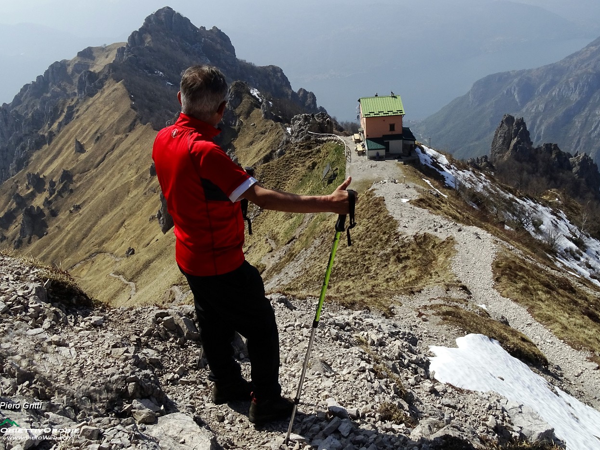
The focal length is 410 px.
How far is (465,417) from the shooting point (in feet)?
27.6

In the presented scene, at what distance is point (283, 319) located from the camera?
1100 cm

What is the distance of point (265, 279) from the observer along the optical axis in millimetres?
39552

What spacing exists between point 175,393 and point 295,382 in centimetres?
220

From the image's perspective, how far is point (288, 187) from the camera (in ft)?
185

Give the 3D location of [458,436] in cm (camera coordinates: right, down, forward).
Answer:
(257, 342, 663)

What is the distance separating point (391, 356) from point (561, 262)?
41189 mm

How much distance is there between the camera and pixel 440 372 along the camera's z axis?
458 inches

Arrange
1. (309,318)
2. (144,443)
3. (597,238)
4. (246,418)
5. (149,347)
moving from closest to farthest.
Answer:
(144,443) < (246,418) < (149,347) < (309,318) < (597,238)

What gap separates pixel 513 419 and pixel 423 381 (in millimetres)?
2001

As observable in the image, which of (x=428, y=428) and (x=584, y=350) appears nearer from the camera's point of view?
(x=428, y=428)

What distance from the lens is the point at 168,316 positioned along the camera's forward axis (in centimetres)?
893

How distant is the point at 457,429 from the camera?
22.7ft

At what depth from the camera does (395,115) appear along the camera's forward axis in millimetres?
54168

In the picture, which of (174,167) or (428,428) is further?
(428,428)

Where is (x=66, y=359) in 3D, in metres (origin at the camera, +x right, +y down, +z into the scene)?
(-3.69, 2.13, 6.45)

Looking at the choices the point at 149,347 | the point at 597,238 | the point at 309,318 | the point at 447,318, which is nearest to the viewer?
the point at 149,347

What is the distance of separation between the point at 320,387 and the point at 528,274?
78.8 ft

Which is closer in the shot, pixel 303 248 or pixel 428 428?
pixel 428 428

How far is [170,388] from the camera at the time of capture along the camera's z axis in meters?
7.02

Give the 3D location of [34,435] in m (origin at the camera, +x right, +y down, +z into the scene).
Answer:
(-2.90, 2.30, 4.45)

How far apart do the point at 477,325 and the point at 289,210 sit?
1595 centimetres

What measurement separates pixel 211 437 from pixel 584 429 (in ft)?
42.1
